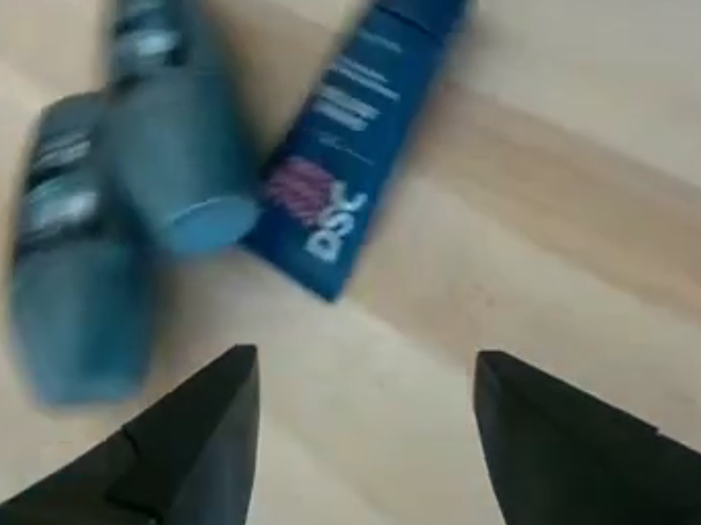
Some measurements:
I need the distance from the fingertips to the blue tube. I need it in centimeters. Roughly 10.7 centimeters
